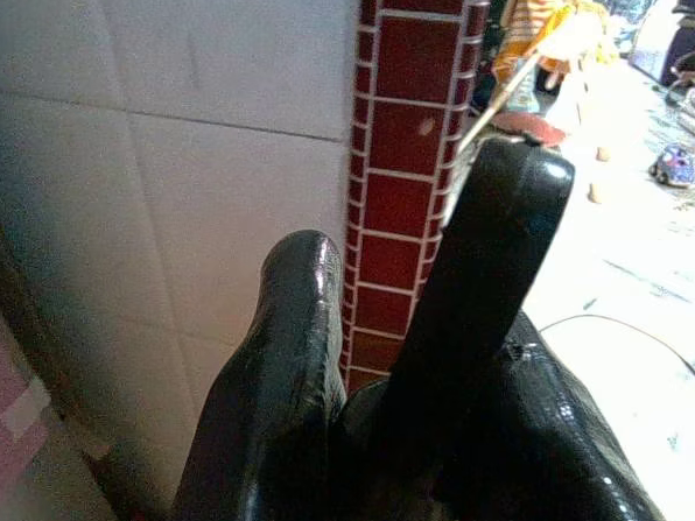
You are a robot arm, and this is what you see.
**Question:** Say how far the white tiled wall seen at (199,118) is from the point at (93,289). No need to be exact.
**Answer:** 25 cm.

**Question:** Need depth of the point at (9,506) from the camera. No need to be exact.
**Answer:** 43 cm.

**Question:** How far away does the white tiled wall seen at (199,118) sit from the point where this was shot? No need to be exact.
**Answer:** 35 cm.

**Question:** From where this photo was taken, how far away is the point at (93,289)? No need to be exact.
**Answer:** 50 cm.

